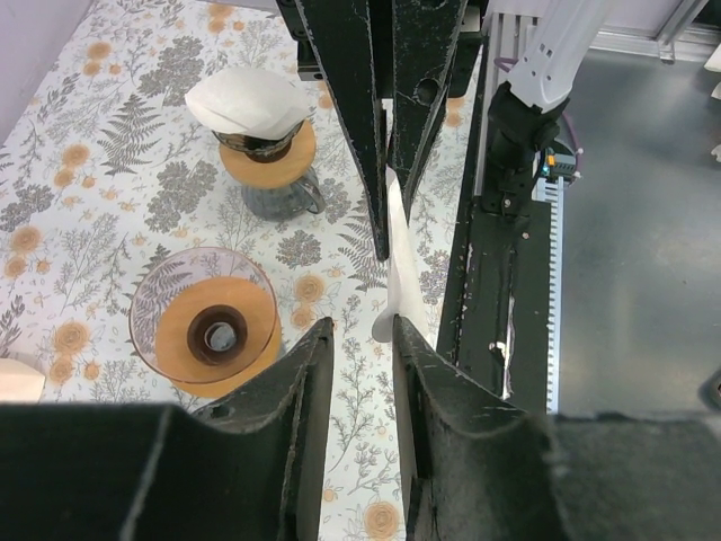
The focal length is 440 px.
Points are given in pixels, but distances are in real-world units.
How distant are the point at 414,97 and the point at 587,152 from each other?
2.044 ft

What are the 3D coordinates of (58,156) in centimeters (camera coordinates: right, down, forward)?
(-47.6, -17.8, 67.2)

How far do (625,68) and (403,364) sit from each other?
843 mm

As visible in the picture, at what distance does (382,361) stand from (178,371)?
24.6 cm

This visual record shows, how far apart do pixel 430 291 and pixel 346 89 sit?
0.461 metres

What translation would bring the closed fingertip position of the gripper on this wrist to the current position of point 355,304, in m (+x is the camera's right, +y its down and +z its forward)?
(-0.014, 0.024, 0.437)

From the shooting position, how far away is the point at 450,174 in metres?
0.660

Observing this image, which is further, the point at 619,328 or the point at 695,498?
the point at 619,328

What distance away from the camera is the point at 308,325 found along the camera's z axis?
575mm

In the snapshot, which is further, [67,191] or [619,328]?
[67,191]

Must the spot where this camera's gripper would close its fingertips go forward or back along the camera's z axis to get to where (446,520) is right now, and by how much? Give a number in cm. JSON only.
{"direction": "back", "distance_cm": 8.4}

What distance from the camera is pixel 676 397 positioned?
0.540 metres

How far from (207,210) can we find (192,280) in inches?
8.93

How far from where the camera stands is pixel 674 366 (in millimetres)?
553

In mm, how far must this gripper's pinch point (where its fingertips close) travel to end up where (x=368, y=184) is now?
59

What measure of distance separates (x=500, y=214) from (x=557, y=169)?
0.117 metres

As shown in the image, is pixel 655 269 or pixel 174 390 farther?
pixel 655 269

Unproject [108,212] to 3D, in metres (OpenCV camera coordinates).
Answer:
(-0.376, -0.086, 0.636)

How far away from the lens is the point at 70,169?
2.172 feet

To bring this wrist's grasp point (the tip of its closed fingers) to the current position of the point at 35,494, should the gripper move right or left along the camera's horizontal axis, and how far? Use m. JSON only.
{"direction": "left", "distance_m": 0.021}

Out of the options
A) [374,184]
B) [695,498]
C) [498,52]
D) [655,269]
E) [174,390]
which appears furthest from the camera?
[498,52]

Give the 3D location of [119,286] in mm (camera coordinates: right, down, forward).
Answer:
(-335, 20, 594)

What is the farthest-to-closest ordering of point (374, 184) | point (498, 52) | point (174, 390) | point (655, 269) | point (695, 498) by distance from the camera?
point (498, 52)
point (655, 269)
point (174, 390)
point (374, 184)
point (695, 498)

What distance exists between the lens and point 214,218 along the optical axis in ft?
2.076

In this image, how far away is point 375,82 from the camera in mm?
151

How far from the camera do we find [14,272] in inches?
23.67

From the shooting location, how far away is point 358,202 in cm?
64.3
